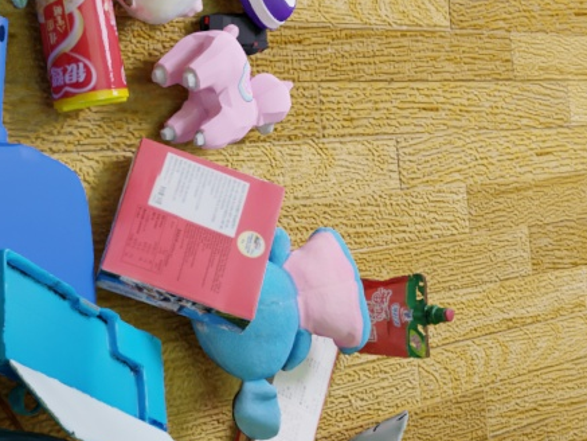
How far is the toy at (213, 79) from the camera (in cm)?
118.9
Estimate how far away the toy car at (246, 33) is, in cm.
123.0
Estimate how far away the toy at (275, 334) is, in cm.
118.9
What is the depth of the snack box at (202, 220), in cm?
111.5
